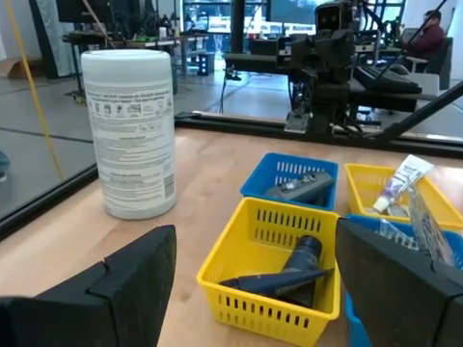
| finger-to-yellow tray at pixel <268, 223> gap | 27 cm |
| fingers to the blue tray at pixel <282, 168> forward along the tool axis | 39 cm |
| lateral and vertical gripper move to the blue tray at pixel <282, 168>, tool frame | 8 cm right, then 10 cm down |
